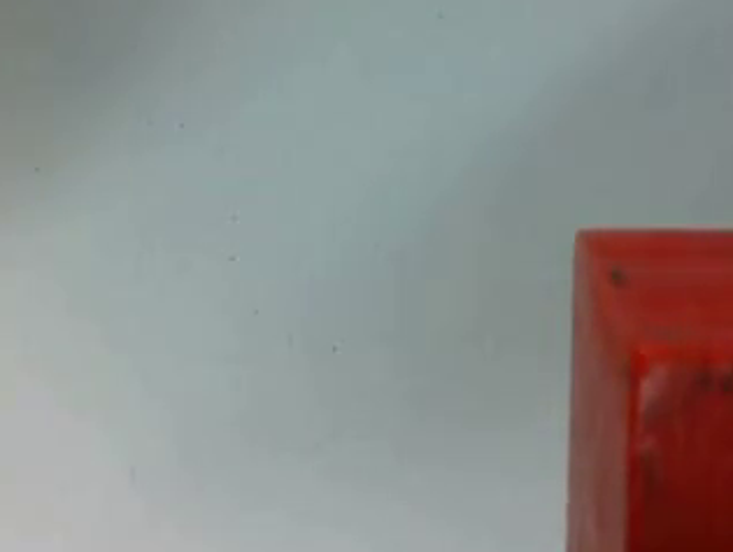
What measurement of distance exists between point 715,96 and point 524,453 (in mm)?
87

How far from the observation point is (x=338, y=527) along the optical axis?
302 millimetres

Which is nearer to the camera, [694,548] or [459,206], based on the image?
[694,548]

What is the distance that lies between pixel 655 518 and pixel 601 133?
0.702 ft

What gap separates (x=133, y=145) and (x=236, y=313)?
42 mm

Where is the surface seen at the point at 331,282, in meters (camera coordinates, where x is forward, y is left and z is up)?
(0.305, 0.008, -0.002)

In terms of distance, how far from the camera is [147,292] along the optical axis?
304 mm

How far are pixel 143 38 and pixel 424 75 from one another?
2.42 inches

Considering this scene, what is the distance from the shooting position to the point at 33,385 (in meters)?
0.302

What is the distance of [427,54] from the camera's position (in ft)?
1.009

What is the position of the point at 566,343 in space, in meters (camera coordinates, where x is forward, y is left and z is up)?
(0.305, -0.043, -0.015)

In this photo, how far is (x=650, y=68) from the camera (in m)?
0.308

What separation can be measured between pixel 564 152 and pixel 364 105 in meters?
0.044

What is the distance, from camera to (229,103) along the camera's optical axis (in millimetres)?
306

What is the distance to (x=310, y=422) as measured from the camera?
0.303 metres

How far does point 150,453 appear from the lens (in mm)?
302

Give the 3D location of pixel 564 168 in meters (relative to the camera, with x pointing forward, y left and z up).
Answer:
(0.307, -0.043, 0.023)

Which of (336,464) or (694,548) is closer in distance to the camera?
(694,548)

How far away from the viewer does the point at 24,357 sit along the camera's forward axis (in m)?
0.303
